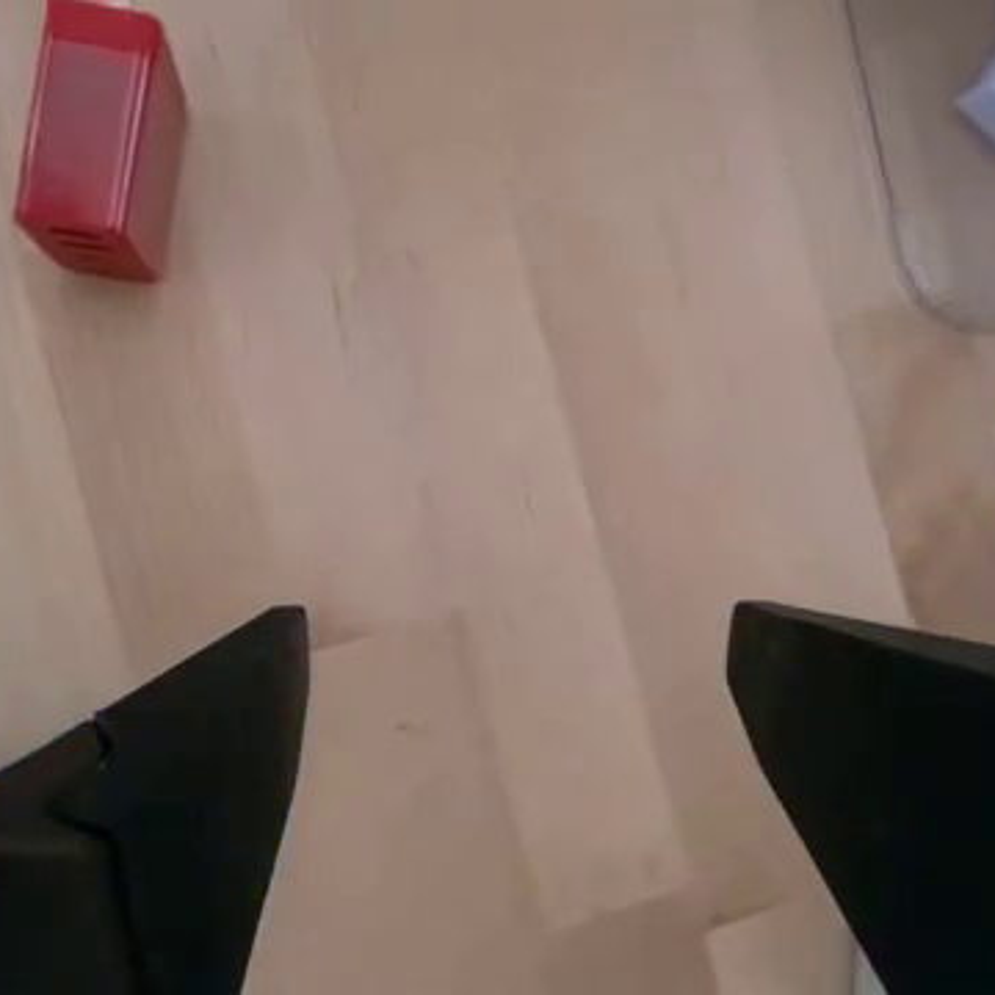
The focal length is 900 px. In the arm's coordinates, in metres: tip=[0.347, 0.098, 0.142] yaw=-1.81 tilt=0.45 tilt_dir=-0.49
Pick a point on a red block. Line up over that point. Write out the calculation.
Red block: pixel (109, 98)
Spot straight below the gripper: (420, 598)
Offset right in the picture ≈ -0.080 m
Offset up in the picture ≈ 0.122 m
Picture right, in the arm's axes = (cos(yaw), sin(yaw)) = (cos(-1.81), sin(-1.81)) = (-0.237, -0.972)
Picture up, in the arm's axes = (-sin(yaw), cos(yaw)) = (0.972, -0.237)
Move = offset right × picture right + offset up × picture up = -0.080 × (-0.237, -0.972) + 0.122 × (0.972, -0.237) = (0.138, 0.049) m
Goal = tip + move = (0.347, 0.098) + (0.138, 0.049) = (0.485, 0.147) m
Length of the move = √(0.138² + 0.049²) = 0.146 m
Lined up before moving (within 0.02 m)? 0.146 ≥ 0.02, so no
